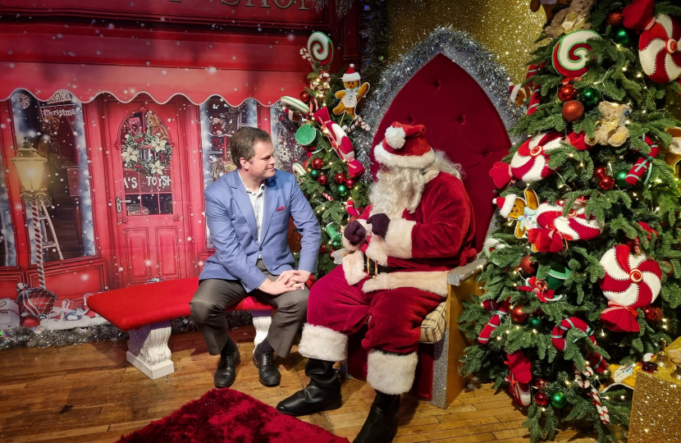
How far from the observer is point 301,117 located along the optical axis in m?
4.04

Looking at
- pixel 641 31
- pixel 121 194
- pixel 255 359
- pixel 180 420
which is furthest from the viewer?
pixel 121 194

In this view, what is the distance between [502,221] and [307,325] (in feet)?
4.35

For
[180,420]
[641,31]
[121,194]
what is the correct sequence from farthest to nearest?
[121,194] → [180,420] → [641,31]

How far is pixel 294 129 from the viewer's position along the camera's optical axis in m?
4.27

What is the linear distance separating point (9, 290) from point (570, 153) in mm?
4065

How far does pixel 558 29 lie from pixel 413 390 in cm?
211

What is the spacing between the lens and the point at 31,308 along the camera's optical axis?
390cm

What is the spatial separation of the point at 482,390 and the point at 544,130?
160cm

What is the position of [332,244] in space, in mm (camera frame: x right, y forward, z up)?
(-61, 3846, -182)

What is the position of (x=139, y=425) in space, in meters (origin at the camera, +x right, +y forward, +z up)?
(-1.10, 2.70, -1.11)

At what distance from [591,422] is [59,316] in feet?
12.6

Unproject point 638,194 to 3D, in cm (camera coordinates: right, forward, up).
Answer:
(138, 229, 13)

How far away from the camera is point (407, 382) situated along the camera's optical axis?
2502 mm

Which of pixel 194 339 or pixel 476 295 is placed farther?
pixel 194 339

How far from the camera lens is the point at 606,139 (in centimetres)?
222

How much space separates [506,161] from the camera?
2.70 meters

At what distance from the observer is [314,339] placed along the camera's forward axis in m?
2.78

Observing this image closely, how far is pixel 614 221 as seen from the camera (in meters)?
2.24

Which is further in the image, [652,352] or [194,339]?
[194,339]

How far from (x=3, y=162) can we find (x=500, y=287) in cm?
366

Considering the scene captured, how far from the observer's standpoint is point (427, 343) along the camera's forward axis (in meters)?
2.75

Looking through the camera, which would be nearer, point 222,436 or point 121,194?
point 222,436
